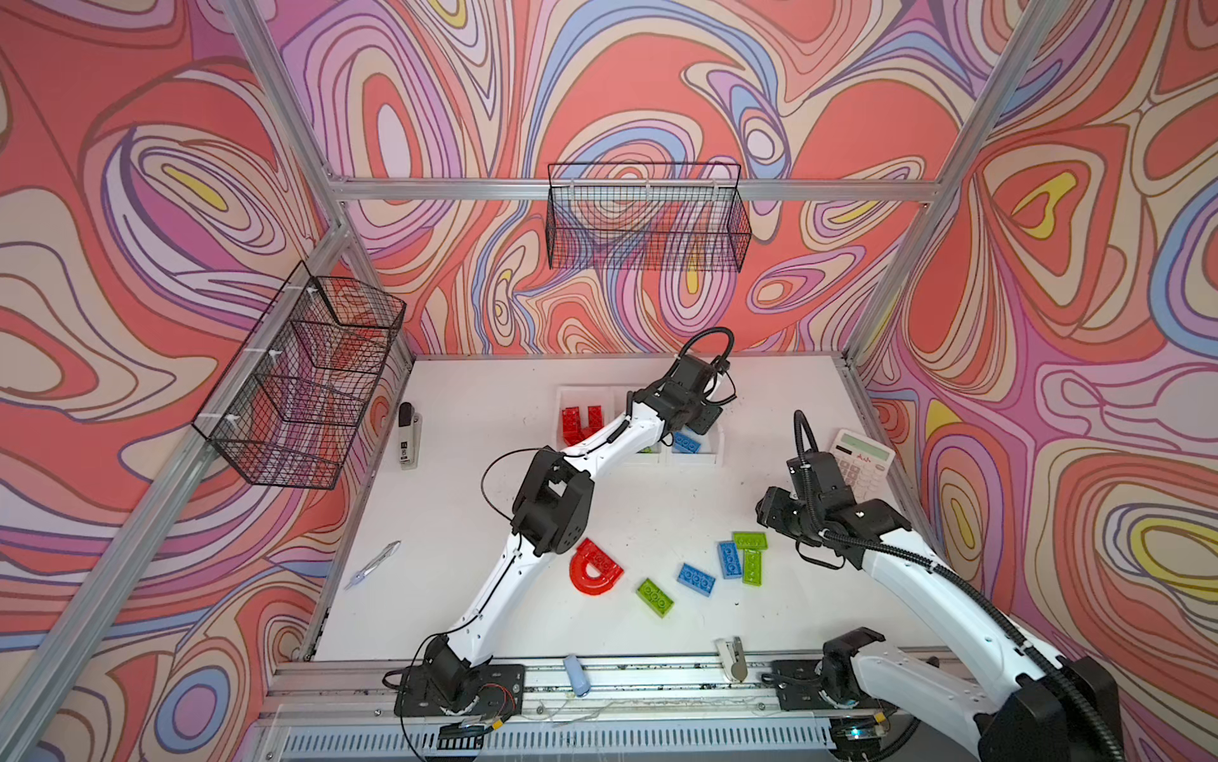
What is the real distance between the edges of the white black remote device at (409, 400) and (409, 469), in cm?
16.2
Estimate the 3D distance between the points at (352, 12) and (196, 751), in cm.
108.7
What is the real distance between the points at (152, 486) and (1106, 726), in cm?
100.9
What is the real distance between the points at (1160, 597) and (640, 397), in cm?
69.4
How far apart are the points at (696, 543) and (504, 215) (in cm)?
78.9
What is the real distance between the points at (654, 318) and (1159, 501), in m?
0.918
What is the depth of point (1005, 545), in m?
0.793
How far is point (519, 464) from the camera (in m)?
0.611
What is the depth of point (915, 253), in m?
1.031
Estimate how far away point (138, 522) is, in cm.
53.9
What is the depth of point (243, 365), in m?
0.696
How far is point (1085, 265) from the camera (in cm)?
65.8
